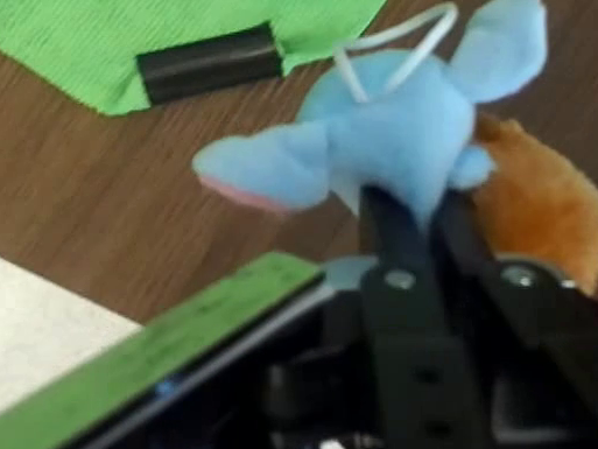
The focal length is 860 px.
* **estimated 3D distance, point column 357, row 152 to point column 494, row 152 (centimetres):** 2.7
* **closest to lens, point column 571, row 114 or point column 153, row 335:** point column 153, row 335
* **far object point column 191, row 273 vs point column 535, row 187:** point column 191, row 273
* **point column 480, row 46 z-depth (centimetres):** 16.6
* **real distance point column 571, row 114 to point column 153, row 335 (centimetres):** 26.0
* **3D dist point column 191, row 273 to point column 480, row 46 (centimetres):** 18.7
